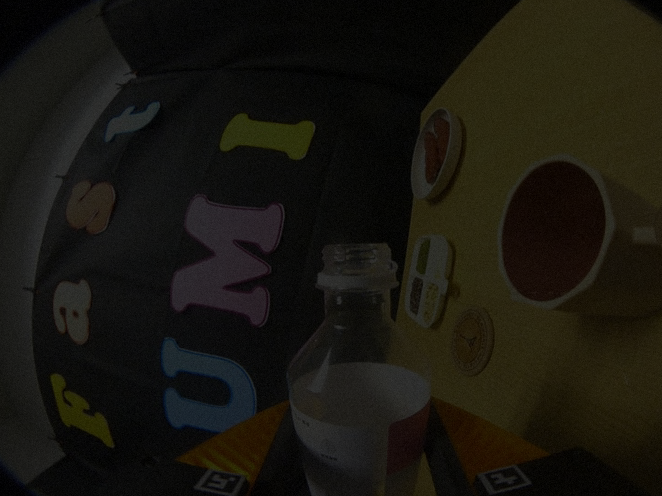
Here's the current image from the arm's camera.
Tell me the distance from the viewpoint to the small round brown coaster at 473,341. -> 32.6cm
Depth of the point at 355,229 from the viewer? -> 79.7cm
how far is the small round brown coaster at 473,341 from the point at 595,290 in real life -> 27.4cm
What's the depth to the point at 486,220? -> 38.5cm
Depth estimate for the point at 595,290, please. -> 8.6cm
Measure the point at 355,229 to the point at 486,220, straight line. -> 44.0cm
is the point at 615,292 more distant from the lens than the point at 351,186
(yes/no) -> no
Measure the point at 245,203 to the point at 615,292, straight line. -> 82.6cm
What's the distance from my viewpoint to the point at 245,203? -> 81.1cm
